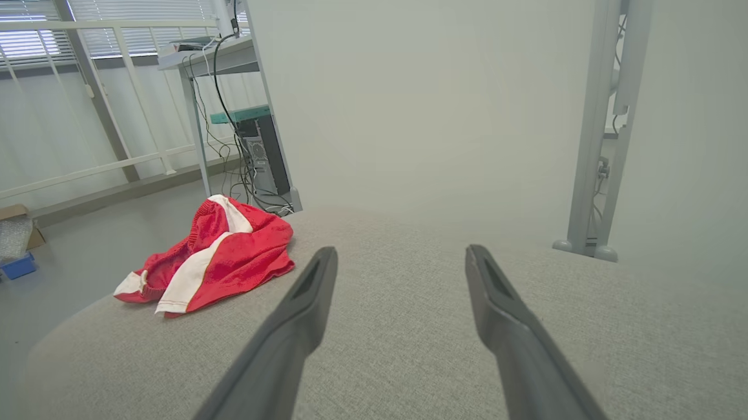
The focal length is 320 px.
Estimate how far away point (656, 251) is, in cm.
55.4
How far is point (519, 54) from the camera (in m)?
0.56
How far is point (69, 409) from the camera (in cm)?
25.8
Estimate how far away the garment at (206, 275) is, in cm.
40.9
